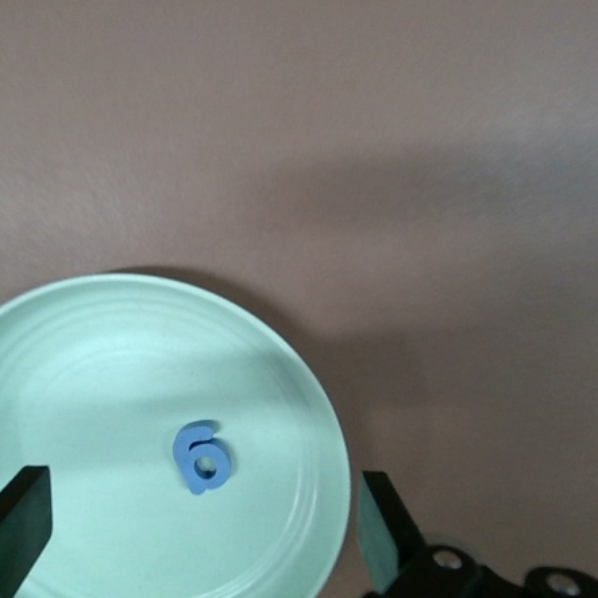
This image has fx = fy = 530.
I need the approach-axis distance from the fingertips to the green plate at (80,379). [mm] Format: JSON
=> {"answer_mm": 88}
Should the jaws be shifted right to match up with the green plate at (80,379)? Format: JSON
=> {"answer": false}
